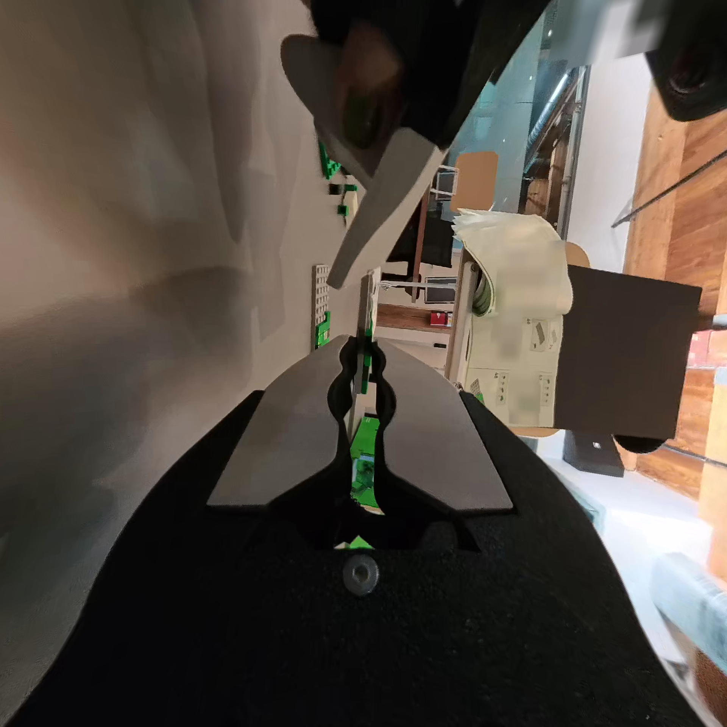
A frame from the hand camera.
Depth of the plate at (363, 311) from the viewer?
13.4 centimetres
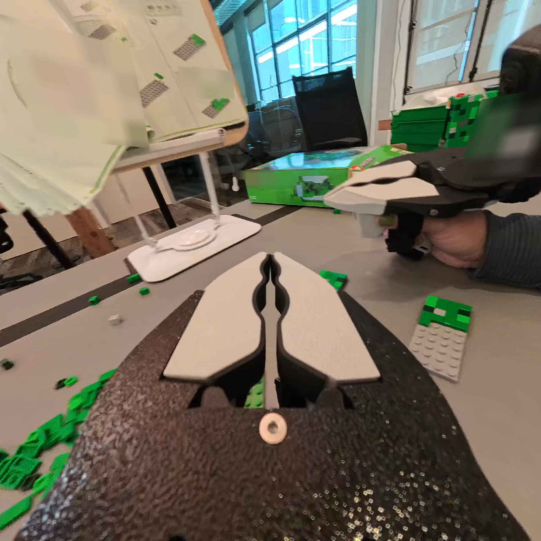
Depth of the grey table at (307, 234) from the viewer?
38.7 centimetres
